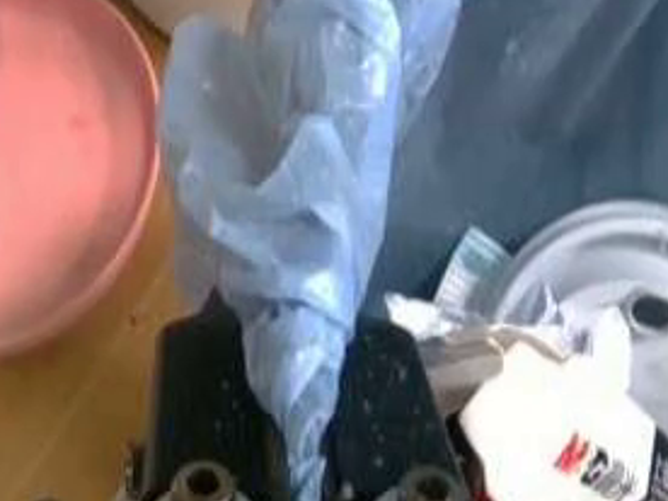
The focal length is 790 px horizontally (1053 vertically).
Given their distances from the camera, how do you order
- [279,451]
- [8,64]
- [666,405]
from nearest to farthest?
[279,451]
[666,405]
[8,64]

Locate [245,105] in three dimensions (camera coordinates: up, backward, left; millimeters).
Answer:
(17, -121, 14)

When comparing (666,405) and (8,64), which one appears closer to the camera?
(666,405)

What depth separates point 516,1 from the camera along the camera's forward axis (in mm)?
215

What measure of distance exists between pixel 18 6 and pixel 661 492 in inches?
17.10

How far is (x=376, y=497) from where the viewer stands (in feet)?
0.325

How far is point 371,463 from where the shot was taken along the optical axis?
0.337 ft

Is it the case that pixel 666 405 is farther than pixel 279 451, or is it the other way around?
pixel 666 405

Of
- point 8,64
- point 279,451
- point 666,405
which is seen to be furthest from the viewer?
point 8,64

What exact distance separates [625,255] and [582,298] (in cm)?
1.6

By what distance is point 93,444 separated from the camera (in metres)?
0.412

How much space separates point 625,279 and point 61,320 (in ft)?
0.944

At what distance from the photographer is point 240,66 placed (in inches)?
4.87

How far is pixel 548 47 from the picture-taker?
0.746 ft

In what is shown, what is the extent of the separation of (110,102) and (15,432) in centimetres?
16.9

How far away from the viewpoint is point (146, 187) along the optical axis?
0.446 meters

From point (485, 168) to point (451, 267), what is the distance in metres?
0.025

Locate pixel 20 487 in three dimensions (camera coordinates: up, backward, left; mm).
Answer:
(-95, -396, 167)

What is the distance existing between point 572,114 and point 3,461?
0.314 metres

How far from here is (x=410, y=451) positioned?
10.5 centimetres

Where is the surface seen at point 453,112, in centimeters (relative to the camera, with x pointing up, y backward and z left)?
(3.0, -23.9, -3.4)

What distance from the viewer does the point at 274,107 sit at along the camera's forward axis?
0.385ft
